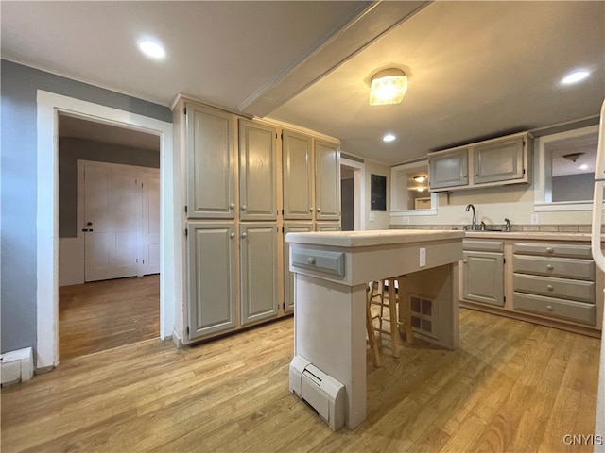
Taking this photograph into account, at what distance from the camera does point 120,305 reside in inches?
122

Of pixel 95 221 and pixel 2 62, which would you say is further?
pixel 95 221

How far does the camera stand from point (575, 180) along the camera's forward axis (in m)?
5.75

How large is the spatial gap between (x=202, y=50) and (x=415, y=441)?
2410 mm

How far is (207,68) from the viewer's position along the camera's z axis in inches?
65.6

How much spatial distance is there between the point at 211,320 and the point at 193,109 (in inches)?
71.5

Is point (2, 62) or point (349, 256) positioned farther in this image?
point (2, 62)

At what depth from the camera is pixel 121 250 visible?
4512 millimetres

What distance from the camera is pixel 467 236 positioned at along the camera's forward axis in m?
2.90

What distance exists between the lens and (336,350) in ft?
4.25

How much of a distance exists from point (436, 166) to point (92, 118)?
3.89 m

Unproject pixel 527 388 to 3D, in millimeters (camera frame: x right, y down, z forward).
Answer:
(1400, 1006, 1516)

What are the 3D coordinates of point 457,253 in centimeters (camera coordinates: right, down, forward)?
(122, 21, 193)

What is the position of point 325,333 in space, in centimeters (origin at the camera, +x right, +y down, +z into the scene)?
(13, 60, 136)

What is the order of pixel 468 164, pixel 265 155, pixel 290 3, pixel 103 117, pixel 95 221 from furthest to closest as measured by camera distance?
pixel 95 221 > pixel 468 164 > pixel 265 155 > pixel 103 117 > pixel 290 3

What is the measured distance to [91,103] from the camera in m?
1.87

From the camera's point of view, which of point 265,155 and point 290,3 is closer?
point 290,3

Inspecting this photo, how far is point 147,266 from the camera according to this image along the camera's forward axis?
15.7ft

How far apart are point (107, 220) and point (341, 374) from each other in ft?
16.1

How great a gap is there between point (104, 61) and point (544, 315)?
4.30 meters

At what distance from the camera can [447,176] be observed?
11.1ft

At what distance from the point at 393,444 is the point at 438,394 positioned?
0.52 metres

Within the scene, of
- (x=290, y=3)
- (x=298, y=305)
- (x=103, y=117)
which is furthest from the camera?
(x=103, y=117)
